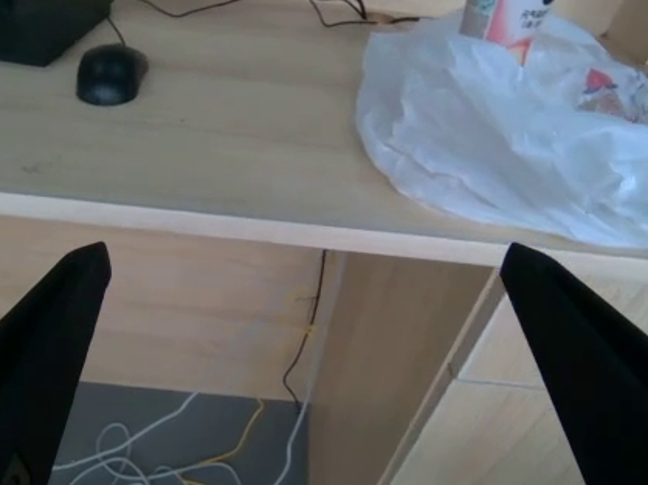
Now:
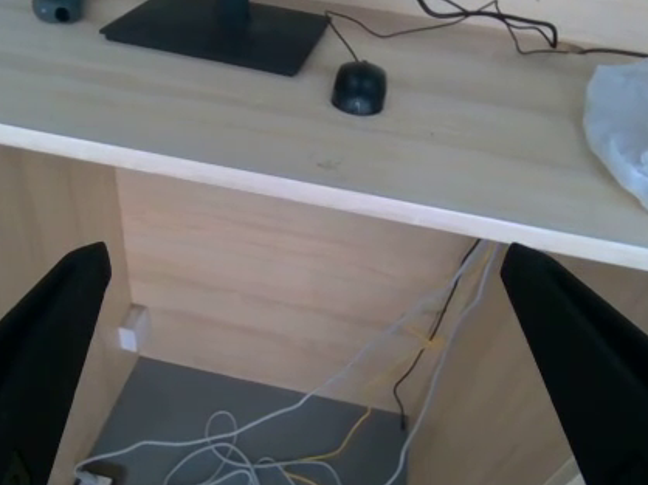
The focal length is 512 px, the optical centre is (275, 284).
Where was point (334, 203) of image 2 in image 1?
[35, 212]
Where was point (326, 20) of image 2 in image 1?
[107, 2]
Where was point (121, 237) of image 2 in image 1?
out of view
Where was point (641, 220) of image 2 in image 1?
[384, 198]
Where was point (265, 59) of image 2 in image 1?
[14, 50]
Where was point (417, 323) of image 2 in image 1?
[294, 311]
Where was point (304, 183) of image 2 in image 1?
out of view
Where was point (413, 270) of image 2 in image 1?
[277, 258]
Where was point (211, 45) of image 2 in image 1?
out of view
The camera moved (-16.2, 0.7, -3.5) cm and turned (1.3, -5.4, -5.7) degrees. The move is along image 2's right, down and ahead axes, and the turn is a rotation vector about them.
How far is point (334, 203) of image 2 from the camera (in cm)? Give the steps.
Same point in image 1: (35, 212)
Lens distortion: small
Without the rotation = (35, 212) rotated by (-1.3, 5.4, 5.7) degrees = (99, 206)
Disparity in x = 99 - 334 = -235 px
Pixels from centre = 99 - 275 = -176 px
Depth = (focal length * move right - pixels from centre * move ahead) / disparity = (512 * (-16.2) - (-176) * (-3.5)) / (-235) = (-8294.4 - 616) / (-235) = -8910.4 / (-235) = 37.9 cm
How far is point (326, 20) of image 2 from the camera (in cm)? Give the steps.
Same point in image 1: (107, 2)
Lens distortion: small
Without the rotation = (107, 2) rotated by (-1.3, 5.4, 5.7) degrees = (188, 11)
Disparity in x = 188 - 326 = -138 px
Pixels from centre = 188 - 275 = -87 px
Depth = (focal length * move right - pixels from centre * move ahead) / disparity = (512 * (-16.2) - (-87) * (-3.5)) / (-138) = (-8294.4 - 304.5) / (-138) = -8598.9 / (-138) = 62.3 cm
